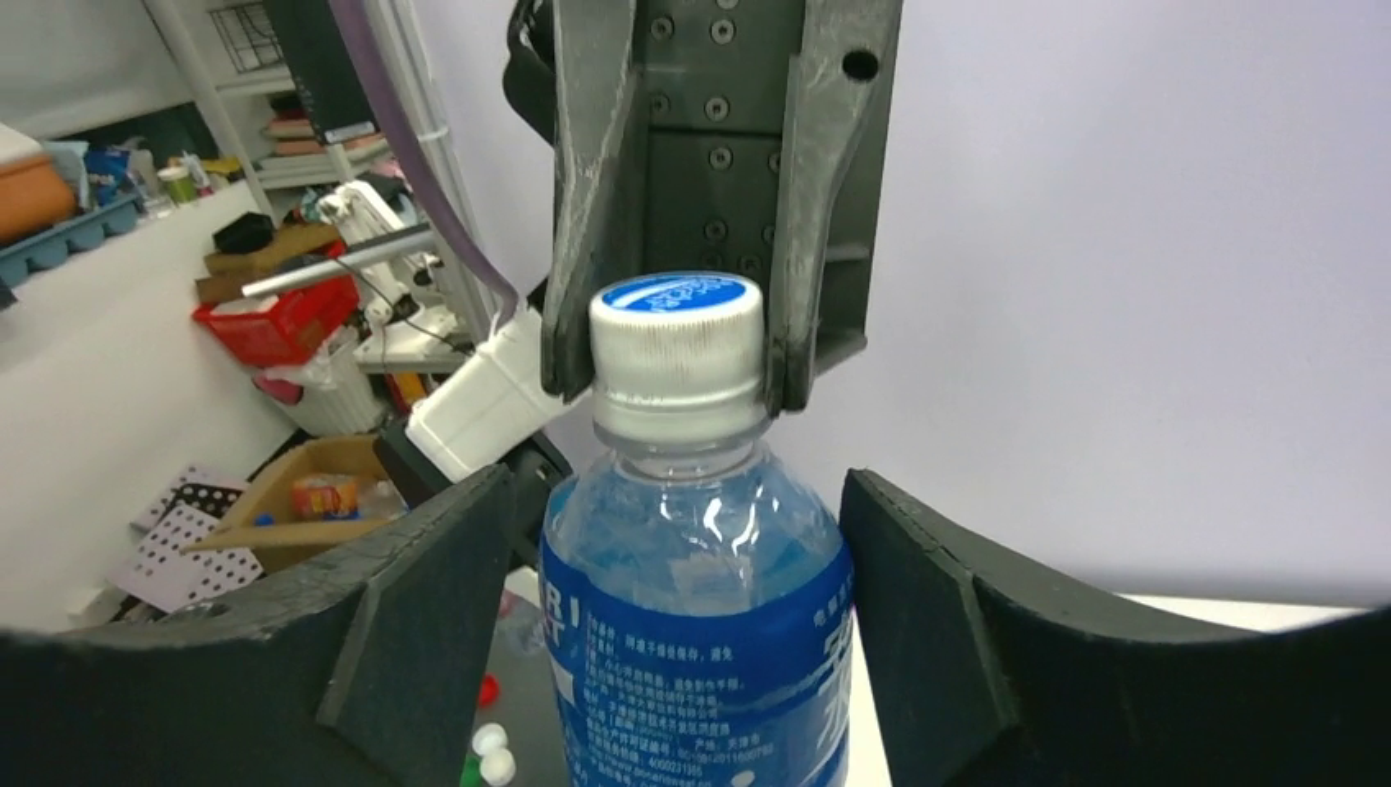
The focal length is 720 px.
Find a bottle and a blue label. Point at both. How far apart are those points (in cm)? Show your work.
Bottle: pixel (693, 548), depth ≈ 11.6 cm
Blue label: pixel (678, 291), depth ≈ 12.1 cm
Gap in the image plane ≈ 4.3 cm
Depth gap = 12.1 − 11.6 = 0.5 cm
Total distance = √(gap in the image plane² + depth gap²) = √(4.3² + 0.5²) = 4.3 cm
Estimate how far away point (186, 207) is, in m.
2.296
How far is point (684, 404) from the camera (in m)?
0.113
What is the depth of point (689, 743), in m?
0.117
